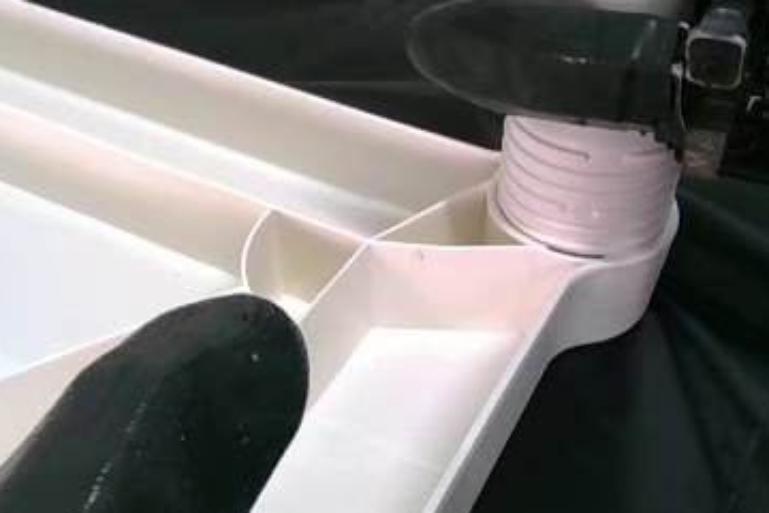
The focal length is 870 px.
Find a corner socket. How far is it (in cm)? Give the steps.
Pixel: (584, 197)
Edge pixels: (497, 179), (673, 201)
Size in pixels = √((673 − 497)² + (201 − 179)²) = 177 px
Actual size ≈ 4.7 cm
Depth = focal length × actual size / size in pixels = 870 × 4.7 / 177 = 23.1 cm
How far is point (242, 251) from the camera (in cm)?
24.3
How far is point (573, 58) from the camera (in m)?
0.18
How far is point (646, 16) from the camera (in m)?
0.18
